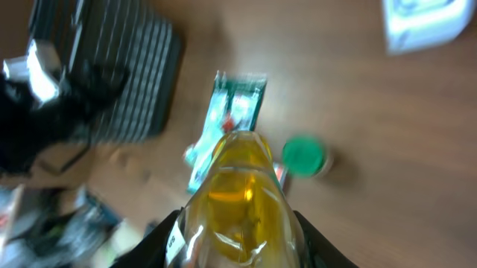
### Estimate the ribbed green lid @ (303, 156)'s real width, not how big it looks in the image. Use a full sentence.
From the image, the width of the ribbed green lid @ (303, 156) is estimated at 6.7 cm.

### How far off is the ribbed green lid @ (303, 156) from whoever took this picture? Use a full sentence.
The range from the camera to the ribbed green lid @ (303, 156) is 37.8 cm.

